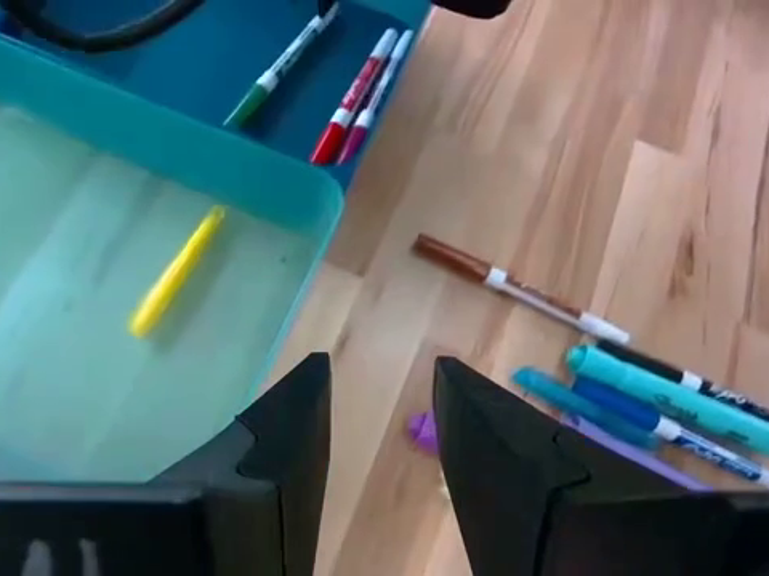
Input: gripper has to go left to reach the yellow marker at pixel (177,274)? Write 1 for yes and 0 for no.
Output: 1
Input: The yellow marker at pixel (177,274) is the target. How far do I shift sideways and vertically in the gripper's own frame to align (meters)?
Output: left 0.103 and down 0.032
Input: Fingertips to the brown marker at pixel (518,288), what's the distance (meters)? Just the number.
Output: 0.218
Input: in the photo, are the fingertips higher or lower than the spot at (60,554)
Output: higher
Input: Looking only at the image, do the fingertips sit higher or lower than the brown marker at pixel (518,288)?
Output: lower
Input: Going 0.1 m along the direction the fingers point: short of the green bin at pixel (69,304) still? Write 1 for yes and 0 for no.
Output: 1
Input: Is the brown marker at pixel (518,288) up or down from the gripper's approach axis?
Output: down
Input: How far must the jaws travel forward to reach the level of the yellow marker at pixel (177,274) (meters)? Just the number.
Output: 0.174
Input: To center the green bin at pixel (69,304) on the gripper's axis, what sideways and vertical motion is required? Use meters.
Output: left 0.163 and down 0.048
